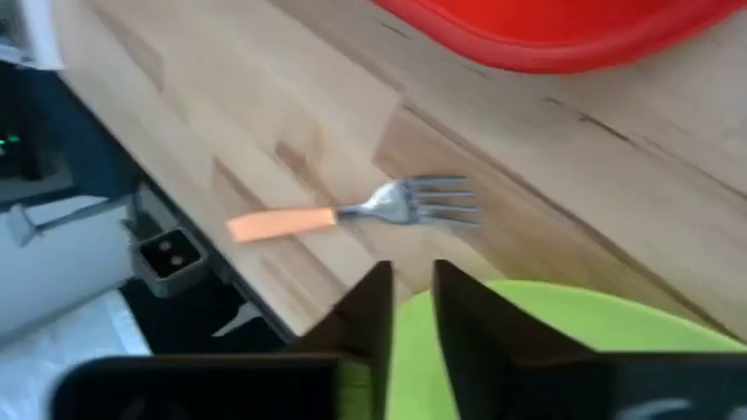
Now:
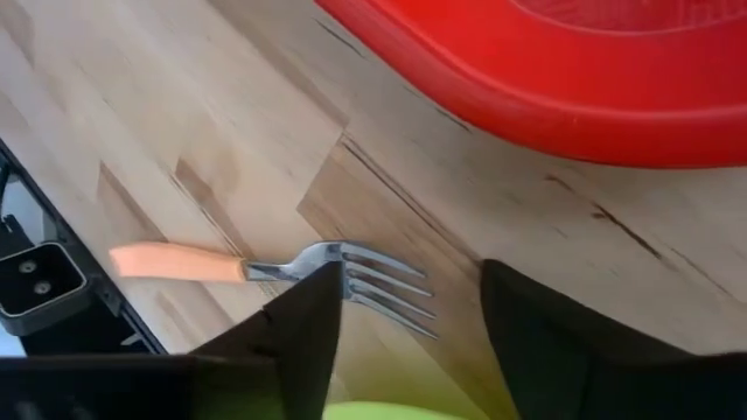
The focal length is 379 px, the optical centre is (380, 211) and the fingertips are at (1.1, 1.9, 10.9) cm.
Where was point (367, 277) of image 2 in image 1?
[426, 200]
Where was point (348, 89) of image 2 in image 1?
[401, 65]
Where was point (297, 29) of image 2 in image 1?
[363, 30]
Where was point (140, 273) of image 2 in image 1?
[251, 236]
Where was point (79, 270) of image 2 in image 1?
[198, 247]
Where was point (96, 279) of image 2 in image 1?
[209, 255]
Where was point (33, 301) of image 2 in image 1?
[171, 269]
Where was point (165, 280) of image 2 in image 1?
[270, 239]
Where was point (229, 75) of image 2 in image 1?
[315, 71]
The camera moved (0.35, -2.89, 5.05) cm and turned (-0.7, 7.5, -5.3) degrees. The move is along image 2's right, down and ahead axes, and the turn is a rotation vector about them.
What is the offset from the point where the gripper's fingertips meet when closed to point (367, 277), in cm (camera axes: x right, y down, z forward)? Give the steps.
Match in image 1: (426, 200)
Lens distortion: small
Without the rotation = (426, 200) rotated by (0.7, -7.5, 5.3) degrees = (377, 197)
Disparity in y = 197 - 277 = -80 px
Pixels from centre = 197 - 211 = -14 px
Depth = (focal length * move down - pixels from centre * move ahead) / disparity = (379 * (-2.89) - (-14) * 5.05) / (-80) = (-1095.31 - (-70.7)) / (-80) = -1024.61 / (-80) = 12.8 cm
Right of the camera = (x - centre x) * depth / focal length = (367 - 380) * 12.8 / 379 = -0.4 cm
Down from the camera = (y - centre y) * depth / focal length = (277 - 211) * 12.8 / 379 = 2.2 cm
Offset = (right, down, depth) - fingertips = (-0.4, 2.2, 12.8) - (1.1, 1.9, 10.9) = (-1.5, 0.3, 1.9) cm
Between the fingers? no
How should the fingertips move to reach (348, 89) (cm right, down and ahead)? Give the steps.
Match in image 1: (401, 65)
Lens distortion: small
Without the rotation = (401, 65) rotated by (0.7, -7.5, 5.3) degrees = (365, 60)
Disparity in y = 60 - 89 = -29 px
Pixels from centre = 60 - 211 = -151 px
Depth = (focal length * move down - pixels from centre * move ahead) / disparity = (379 * (-2.89) - (-151) * 5.05) / (-29) = (-1095.31 - (-762.55)) / (-29) = -332.76 / (-29) = 11.5 cm
Right of the camera = (x - centre x) * depth / focal length = (348 - 380) * 11.5 / 379 = -1.0 cm
Down from the camera = (y - centre y) * depth / focal length = (89 - 211) * 11.5 / 379 = -3.7 cm
Offset = (right, down, depth) - fingertips = (-1.0, -3.7, 11.5) - (1.1, 1.9, 10.9) = (-2.1, -5.6, 0.6) cm
Between the fingers? no
